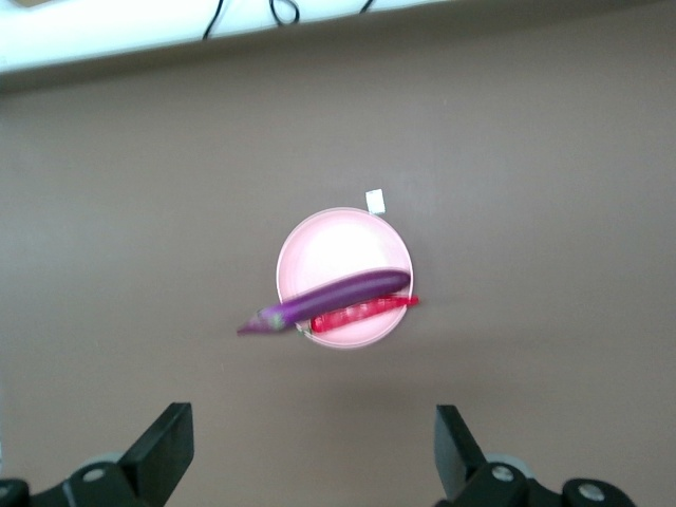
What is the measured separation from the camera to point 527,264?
57.1 centimetres

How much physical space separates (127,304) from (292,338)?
283mm

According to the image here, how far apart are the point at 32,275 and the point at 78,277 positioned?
0.090m

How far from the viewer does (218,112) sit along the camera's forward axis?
2.102 ft

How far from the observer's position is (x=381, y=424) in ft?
1.982

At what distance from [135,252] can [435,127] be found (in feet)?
1.674

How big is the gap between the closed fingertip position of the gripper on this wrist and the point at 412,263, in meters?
0.450

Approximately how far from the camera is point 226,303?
641mm

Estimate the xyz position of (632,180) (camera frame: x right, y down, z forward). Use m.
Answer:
(0.394, -0.106, 0.550)

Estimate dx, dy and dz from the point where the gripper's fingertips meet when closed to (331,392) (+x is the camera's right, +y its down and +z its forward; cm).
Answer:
(-0.5, 14.0, 45.2)

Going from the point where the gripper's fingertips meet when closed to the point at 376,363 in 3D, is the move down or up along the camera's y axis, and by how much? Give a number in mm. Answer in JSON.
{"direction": "down", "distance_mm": 94}

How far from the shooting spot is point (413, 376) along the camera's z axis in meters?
0.597

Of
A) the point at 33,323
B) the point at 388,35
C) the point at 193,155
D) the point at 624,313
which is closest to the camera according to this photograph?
the point at 624,313

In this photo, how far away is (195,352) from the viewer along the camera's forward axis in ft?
2.131

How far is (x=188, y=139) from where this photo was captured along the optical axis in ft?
2.128

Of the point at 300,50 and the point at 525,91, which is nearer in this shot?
the point at 525,91

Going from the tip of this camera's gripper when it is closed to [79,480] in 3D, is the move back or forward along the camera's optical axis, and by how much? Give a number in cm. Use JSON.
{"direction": "back", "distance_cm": 6.3}

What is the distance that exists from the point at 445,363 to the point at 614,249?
279 millimetres

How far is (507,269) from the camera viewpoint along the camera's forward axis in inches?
22.66

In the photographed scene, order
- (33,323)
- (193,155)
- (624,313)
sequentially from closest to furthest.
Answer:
(624,313) → (193,155) → (33,323)

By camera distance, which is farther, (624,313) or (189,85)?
(189,85)

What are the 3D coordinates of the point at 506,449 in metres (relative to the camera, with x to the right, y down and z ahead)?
(0.234, 0.271, 0.576)

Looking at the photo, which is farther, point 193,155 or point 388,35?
point 193,155

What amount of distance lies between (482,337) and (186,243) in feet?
1.550

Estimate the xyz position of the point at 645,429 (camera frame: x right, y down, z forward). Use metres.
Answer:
(0.412, 0.231, 0.549)

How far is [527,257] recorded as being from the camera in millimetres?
571

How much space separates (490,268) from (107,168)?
0.627m
